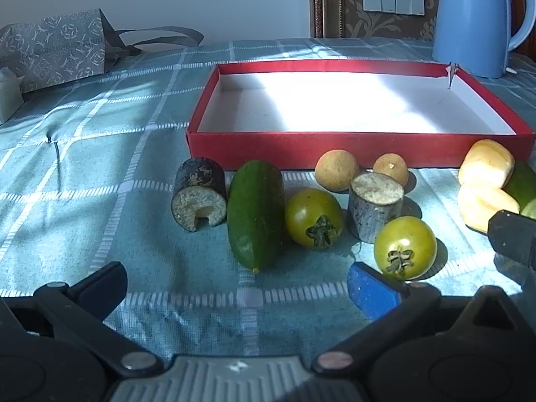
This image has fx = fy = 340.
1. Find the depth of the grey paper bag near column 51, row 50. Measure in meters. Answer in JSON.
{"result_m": 0.484}
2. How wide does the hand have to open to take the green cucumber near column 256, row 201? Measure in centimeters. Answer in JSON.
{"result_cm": 3.1}
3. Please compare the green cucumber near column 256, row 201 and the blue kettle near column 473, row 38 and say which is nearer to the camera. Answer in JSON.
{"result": "green cucumber"}
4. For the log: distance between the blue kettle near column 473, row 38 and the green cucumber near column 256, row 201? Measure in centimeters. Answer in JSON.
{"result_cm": 52.8}
